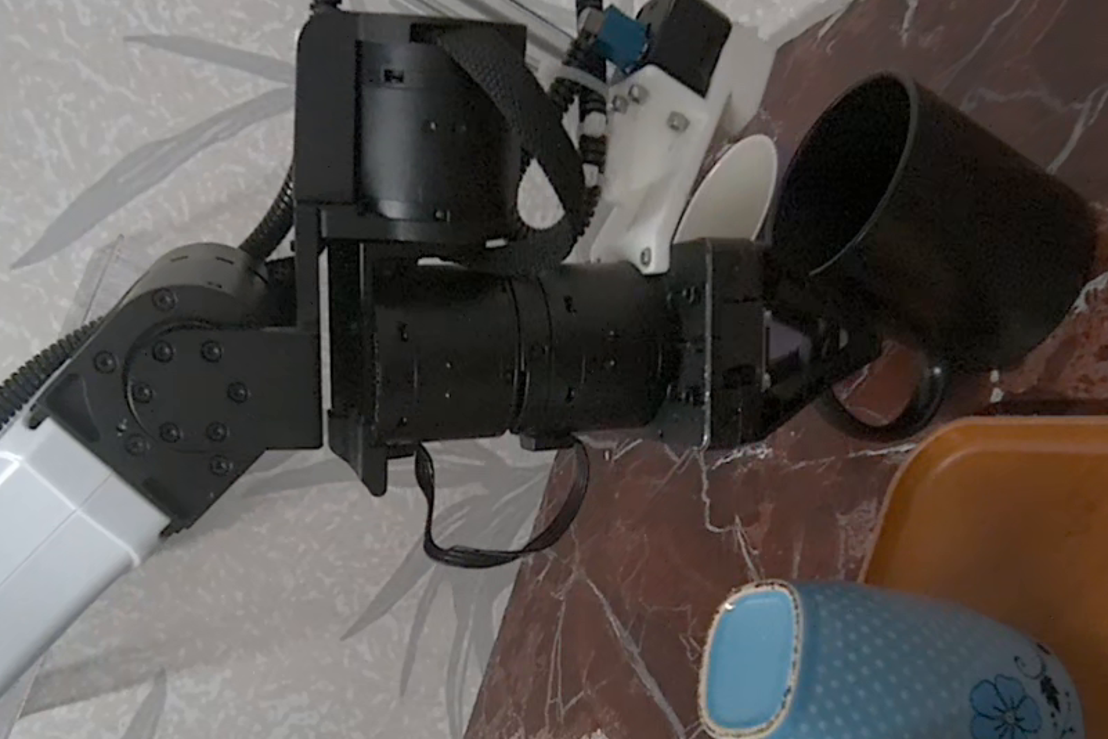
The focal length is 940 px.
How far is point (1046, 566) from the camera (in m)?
0.337
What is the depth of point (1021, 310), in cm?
36.7
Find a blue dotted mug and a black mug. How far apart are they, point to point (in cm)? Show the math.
Blue dotted mug: at (888, 702), depth ≈ 27.9 cm
Black mug: at (926, 224), depth ≈ 34.4 cm
Offset in the image plane ≈ 15.8 cm
Depth offset = 34.4 - 27.9 = 6.5 cm
Total distance = √(offset in the image plane² + depth offset²) = √(15.8² + 6.5²) = 17.1 cm
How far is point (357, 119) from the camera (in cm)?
27.3
